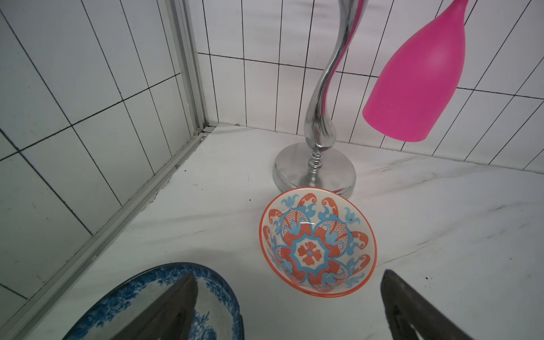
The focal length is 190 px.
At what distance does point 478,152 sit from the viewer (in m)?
0.427

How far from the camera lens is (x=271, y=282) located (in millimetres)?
208

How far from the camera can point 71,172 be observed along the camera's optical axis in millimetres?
239

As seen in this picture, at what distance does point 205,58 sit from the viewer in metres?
0.417

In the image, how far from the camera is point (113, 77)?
276 millimetres

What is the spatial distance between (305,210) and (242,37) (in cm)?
34.6

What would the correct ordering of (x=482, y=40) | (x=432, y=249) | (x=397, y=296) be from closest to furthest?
1. (x=397, y=296)
2. (x=432, y=249)
3. (x=482, y=40)

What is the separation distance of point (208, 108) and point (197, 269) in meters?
0.406

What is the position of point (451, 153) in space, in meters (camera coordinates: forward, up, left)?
(0.438, 0.039, -0.390)

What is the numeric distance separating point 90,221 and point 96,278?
10.9 cm

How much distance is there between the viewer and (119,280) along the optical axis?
7.84 inches

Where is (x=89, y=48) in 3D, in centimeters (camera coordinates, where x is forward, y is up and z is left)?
(24.1, 14.5, 24.3)

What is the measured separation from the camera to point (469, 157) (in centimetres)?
43.7

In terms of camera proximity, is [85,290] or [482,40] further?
[482,40]

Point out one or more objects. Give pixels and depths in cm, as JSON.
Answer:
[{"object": "blue-patterned plate", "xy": [136, 303], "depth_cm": 15.1}, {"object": "orange-and-blue patterned bowl", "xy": [318, 241], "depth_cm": 24.0}]

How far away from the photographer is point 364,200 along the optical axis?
31.1 centimetres

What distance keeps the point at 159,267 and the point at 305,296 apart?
14.3cm

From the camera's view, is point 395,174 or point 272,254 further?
point 395,174
